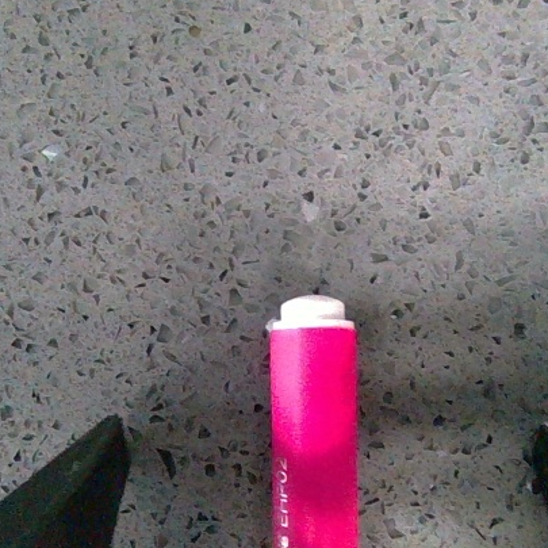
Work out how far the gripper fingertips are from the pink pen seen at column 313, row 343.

2.1 cm

